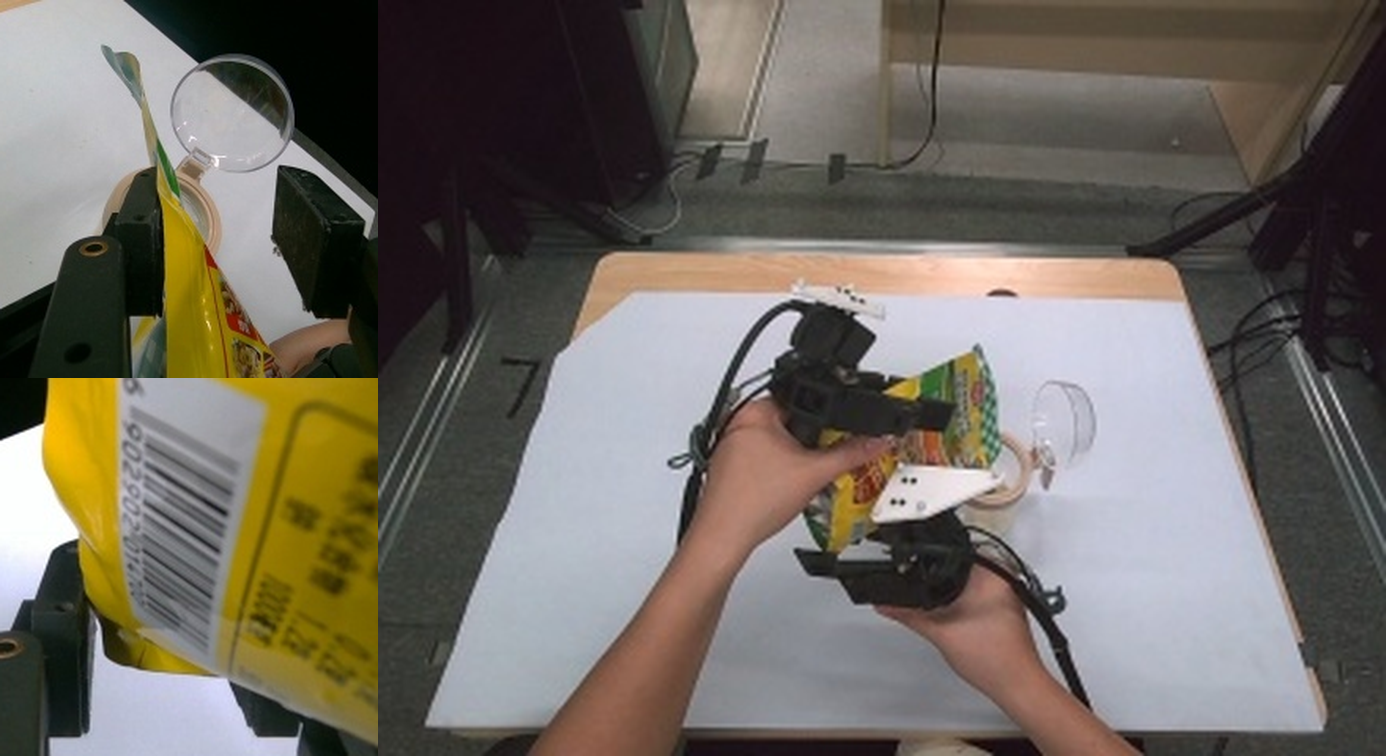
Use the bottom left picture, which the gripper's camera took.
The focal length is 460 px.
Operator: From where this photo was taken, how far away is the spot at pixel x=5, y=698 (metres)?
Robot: 0.061
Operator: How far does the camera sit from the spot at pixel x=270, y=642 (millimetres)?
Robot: 65
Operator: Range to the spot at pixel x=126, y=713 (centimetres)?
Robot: 21.1
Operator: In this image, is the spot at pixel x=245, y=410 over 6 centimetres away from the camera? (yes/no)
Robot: no
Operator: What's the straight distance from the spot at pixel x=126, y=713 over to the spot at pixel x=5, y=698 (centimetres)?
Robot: 15.9
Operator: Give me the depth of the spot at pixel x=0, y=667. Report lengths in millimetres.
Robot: 66
